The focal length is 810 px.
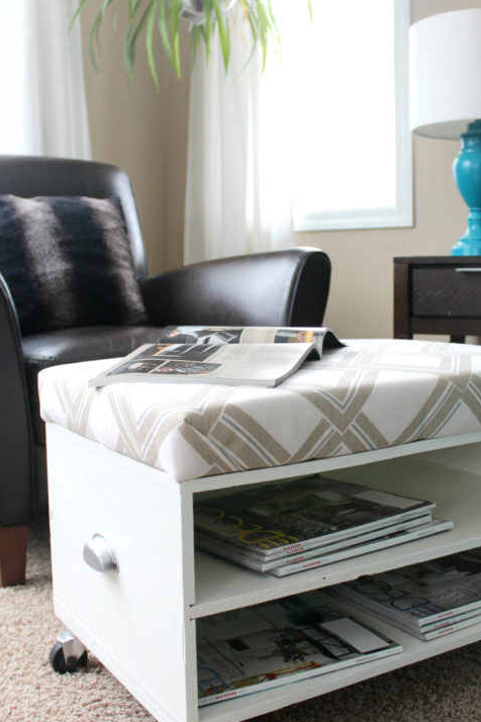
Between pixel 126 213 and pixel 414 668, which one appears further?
pixel 126 213

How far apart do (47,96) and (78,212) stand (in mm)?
788

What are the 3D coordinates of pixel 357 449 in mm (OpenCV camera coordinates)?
(123, 93, 851)

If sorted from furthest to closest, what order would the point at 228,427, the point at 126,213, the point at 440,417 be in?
the point at 126,213 → the point at 440,417 → the point at 228,427

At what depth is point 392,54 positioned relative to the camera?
2708 mm

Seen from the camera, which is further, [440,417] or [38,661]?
[38,661]

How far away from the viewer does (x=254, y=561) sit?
0.84 meters

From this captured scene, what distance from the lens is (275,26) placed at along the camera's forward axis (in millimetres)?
2578

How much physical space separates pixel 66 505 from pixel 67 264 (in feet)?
3.00

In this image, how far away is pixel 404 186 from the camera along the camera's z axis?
267 cm

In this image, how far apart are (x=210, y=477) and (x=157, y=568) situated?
0.12m

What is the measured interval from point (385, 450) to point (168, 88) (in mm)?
2660

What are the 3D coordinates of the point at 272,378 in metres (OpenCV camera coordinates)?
(0.03, 0.02, 0.86)

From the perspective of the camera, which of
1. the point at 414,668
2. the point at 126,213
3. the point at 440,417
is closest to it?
the point at 440,417

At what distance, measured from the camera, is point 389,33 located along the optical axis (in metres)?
2.73

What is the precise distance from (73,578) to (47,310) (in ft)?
2.87

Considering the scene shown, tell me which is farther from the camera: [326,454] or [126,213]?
[126,213]

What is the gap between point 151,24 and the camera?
2335 millimetres

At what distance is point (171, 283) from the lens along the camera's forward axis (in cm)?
196

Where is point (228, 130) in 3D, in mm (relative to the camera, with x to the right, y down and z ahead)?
(-41, -813, 2853)

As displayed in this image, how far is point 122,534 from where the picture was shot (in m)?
0.88

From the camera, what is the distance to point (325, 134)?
2901mm

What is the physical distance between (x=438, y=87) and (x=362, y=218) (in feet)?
2.37
